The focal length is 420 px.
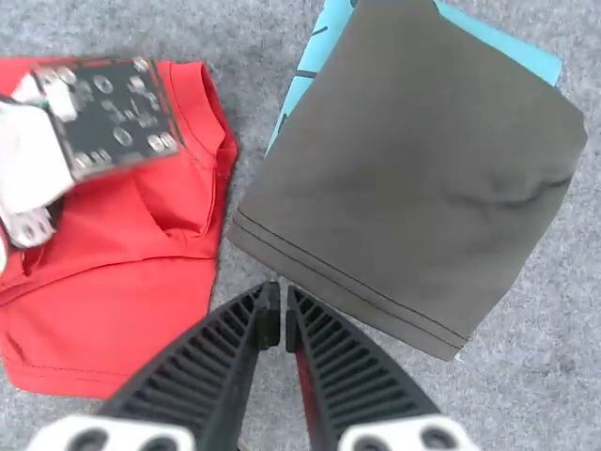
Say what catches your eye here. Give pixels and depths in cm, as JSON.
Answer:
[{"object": "teal shirt", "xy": [324, 37], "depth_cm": 24.6}, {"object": "dark grey shirt", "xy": [412, 178], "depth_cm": 24.1}, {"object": "circuit board", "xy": [103, 114], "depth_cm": 15.1}, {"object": "red shirt", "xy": [113, 272], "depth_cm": 26.2}]

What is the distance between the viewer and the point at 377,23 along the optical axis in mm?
234

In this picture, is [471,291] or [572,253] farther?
[572,253]

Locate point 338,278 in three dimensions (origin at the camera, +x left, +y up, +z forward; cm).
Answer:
(-1.6, -2.9, 23.5)

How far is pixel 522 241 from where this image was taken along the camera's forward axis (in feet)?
0.79

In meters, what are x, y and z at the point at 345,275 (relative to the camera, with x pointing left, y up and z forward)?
(-0.020, -0.028, 0.235)

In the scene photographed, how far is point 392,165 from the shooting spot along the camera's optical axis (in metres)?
0.24

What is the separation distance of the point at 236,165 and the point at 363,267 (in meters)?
0.11

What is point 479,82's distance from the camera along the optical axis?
24.0 cm

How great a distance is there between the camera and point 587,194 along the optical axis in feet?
1.06

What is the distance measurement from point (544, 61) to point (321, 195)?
0.510 feet

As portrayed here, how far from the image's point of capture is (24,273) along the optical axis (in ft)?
0.78

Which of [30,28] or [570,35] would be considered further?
[570,35]

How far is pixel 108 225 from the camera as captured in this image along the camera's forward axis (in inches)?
9.60

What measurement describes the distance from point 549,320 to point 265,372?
0.21 metres

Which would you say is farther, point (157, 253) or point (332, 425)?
point (157, 253)

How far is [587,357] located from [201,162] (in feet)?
1.04

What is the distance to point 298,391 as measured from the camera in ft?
0.94
